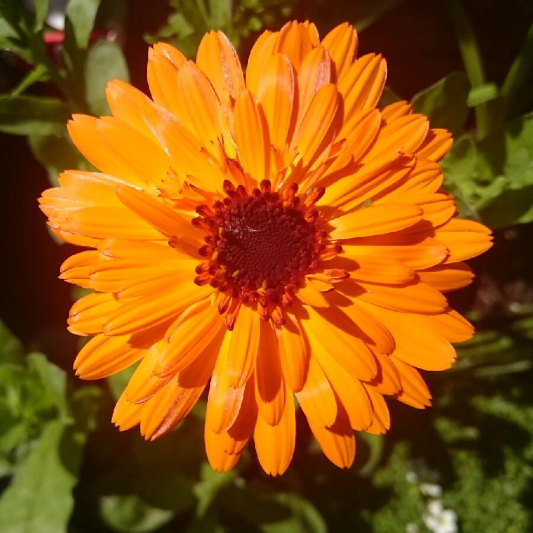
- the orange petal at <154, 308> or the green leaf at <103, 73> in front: the orange petal
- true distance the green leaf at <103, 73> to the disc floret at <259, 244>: 4 cm
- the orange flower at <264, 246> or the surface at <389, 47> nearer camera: the orange flower at <264, 246>
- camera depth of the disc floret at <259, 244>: 13 cm
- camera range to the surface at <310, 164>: 13 cm
